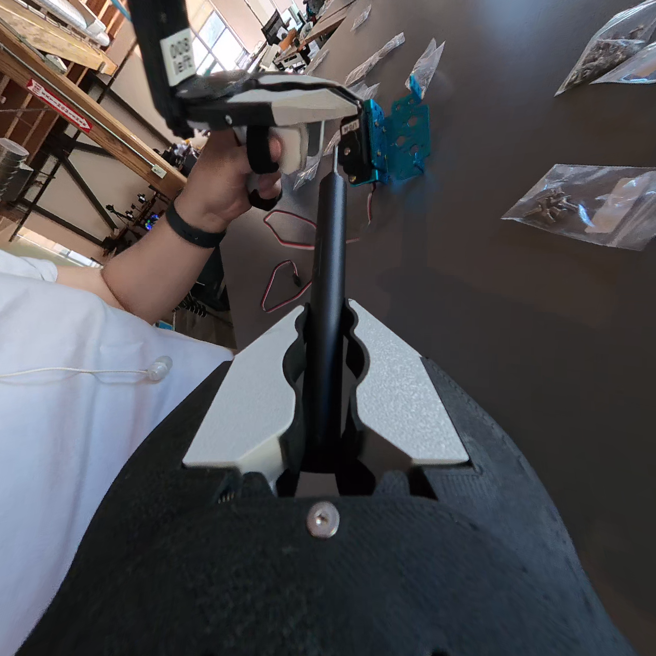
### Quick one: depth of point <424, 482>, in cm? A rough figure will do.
approximately 6 centimeters

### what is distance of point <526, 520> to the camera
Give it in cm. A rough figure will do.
approximately 5 centimeters

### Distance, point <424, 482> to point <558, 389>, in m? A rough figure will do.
approximately 0.08 meters

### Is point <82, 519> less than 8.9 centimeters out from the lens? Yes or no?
no

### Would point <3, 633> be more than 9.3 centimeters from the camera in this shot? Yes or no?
yes

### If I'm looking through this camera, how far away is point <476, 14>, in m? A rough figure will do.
approximately 0.28 meters

